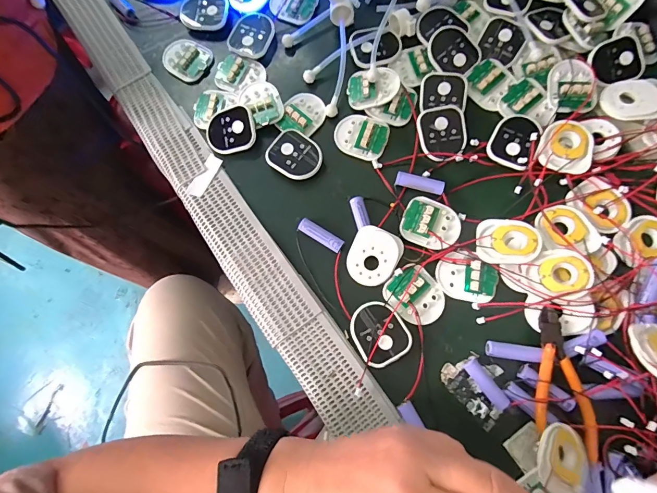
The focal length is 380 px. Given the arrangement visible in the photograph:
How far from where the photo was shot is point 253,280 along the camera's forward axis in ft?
1.29

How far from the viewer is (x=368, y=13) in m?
0.46

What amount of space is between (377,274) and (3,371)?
4.403ft

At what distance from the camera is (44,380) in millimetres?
1111

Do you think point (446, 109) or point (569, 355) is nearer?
point (569, 355)

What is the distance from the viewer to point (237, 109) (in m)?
0.42

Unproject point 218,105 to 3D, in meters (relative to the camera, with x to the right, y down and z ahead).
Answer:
(-0.127, -0.162, 0.435)

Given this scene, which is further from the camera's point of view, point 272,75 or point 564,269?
point 272,75

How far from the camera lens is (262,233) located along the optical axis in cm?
40.2

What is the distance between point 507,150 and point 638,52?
0.19m

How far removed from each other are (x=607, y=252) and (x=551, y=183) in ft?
0.28

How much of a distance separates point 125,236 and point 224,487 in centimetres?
53.0

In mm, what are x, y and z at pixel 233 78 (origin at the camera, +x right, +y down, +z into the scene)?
(-111, -196, 442)

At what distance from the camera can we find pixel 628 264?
35.9 cm

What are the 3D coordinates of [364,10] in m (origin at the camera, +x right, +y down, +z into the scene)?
(0.044, -0.288, 0.462)

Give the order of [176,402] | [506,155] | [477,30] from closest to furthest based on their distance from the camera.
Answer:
[506,155] < [477,30] < [176,402]

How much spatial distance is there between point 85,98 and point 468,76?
469 mm

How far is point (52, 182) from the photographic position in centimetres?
49.6

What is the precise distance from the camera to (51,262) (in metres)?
1.17

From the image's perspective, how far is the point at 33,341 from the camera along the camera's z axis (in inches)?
46.11

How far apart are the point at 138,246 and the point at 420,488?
63.9cm

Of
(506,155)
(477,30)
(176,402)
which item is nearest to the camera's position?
(506,155)

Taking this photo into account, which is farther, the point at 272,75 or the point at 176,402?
the point at 176,402
